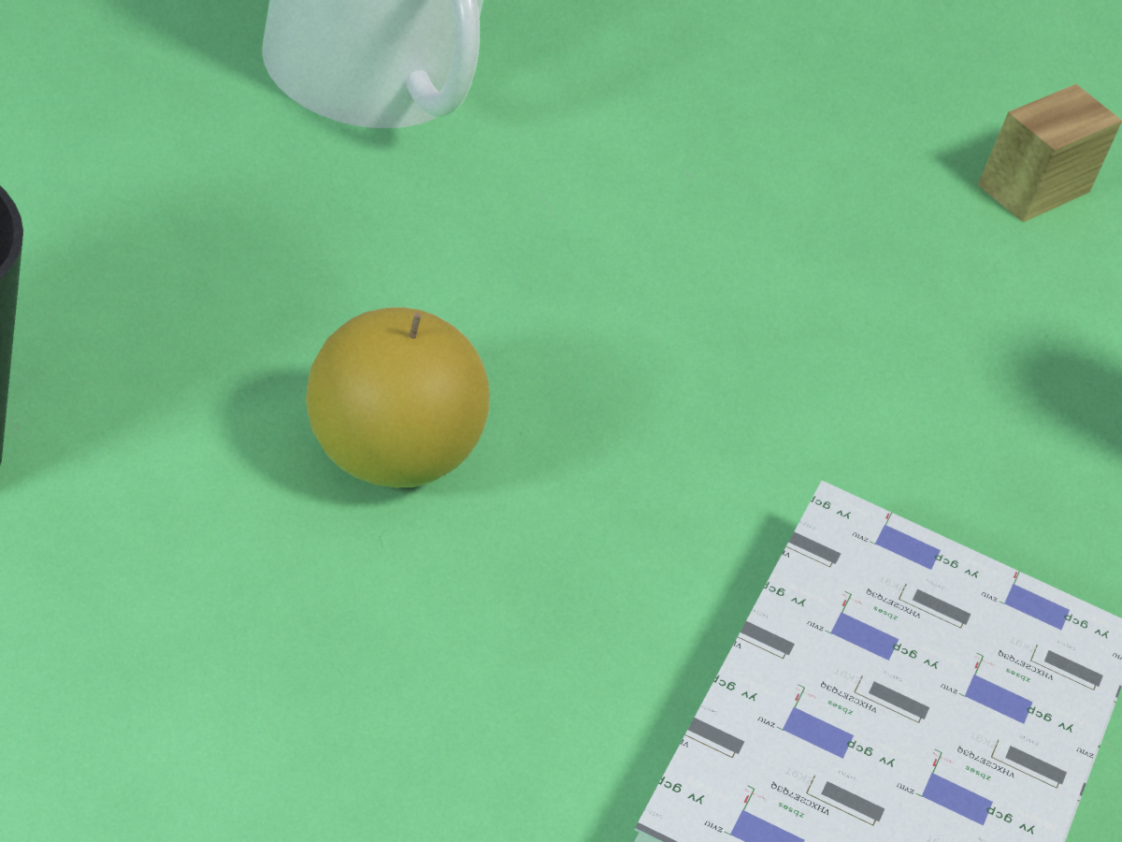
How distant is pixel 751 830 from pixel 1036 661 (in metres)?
0.142

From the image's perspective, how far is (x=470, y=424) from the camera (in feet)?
3.068

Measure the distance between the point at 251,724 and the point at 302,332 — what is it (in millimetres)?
193

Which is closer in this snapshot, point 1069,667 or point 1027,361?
point 1069,667

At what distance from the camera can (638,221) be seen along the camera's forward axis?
3.614 ft

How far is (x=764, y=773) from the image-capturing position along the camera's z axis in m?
0.870

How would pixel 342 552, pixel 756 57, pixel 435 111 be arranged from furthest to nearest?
1. pixel 756 57
2. pixel 435 111
3. pixel 342 552

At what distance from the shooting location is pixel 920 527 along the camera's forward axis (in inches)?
38.18

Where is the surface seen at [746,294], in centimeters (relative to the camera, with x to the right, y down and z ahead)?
(7.6, -5.2, 108.3)

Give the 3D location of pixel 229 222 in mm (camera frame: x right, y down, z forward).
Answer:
(-131, -79, 1046)

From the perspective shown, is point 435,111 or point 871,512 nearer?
point 871,512

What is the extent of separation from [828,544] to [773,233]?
0.204 m

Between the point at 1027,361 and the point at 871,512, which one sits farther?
the point at 1027,361

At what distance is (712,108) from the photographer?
1.169 m

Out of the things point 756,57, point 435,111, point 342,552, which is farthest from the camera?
point 756,57

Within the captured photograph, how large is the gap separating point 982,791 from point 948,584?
0.307 ft

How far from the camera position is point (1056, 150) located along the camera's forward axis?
1131 mm

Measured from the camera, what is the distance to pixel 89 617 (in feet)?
2.914

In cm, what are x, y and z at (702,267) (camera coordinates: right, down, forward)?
(5.8, -6.4, 108.9)

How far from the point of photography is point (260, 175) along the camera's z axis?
3.512ft

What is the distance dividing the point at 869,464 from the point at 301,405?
0.728 feet

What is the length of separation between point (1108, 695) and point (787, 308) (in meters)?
0.232

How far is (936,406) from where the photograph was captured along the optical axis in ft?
3.471
